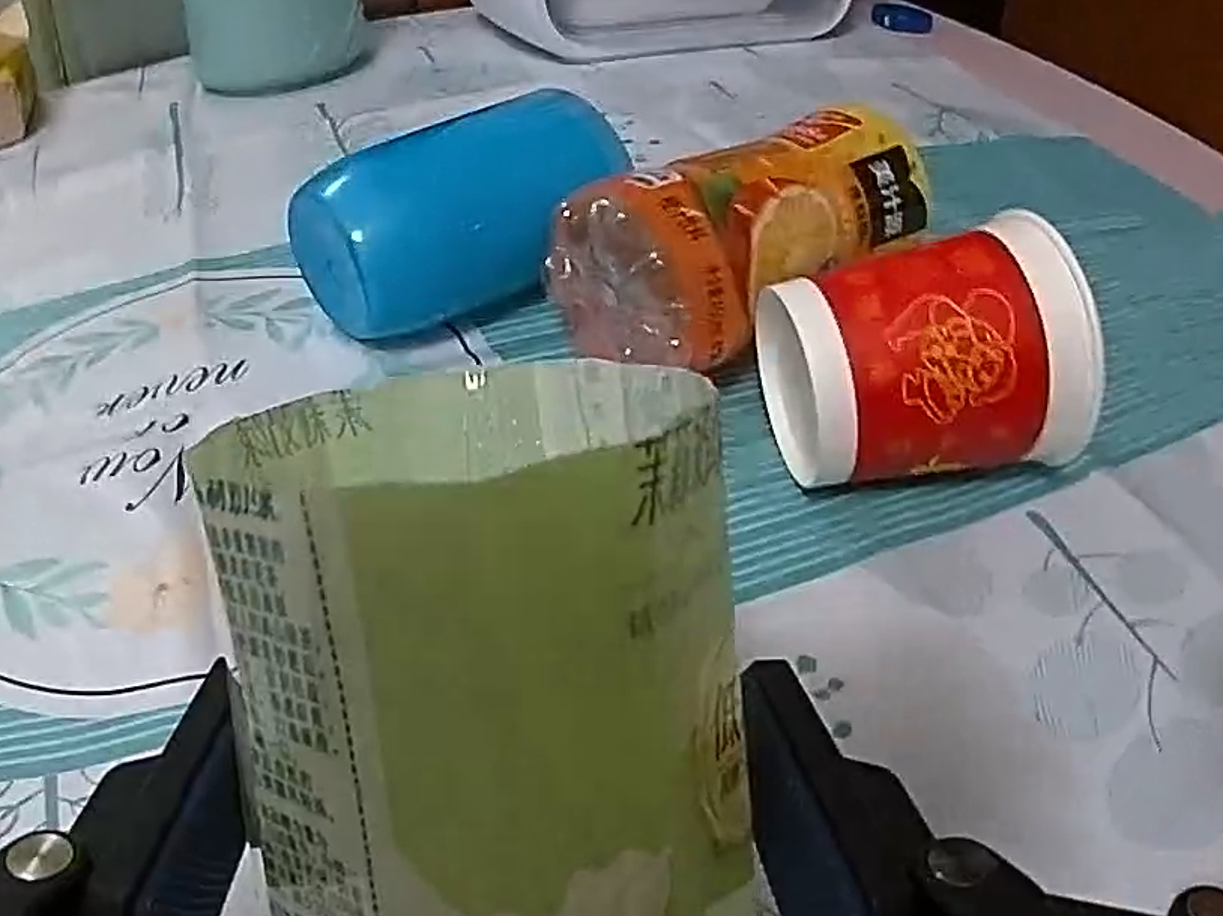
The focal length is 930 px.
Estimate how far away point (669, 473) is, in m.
0.079
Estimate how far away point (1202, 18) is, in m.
1.235
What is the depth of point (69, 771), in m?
0.180
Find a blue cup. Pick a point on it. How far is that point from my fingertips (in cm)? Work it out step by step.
Where the fingertips would meet: at (487, 688), depth ~ 13.1 cm
Blue cup: at (431, 224), depth ~ 27.3 cm
Ahead = object depth - fingertip depth = 27.3 - 13.1 = 14.2 cm
Right of the fingertips ~ -1.7 cm
Down from the fingertips ~ -10.2 cm
Distance = sqrt(ahead**2 + right**2 + down**2) = sqrt(14.2**2 + (-1.7)**2 + (-10.2)**2) = 17.6 cm
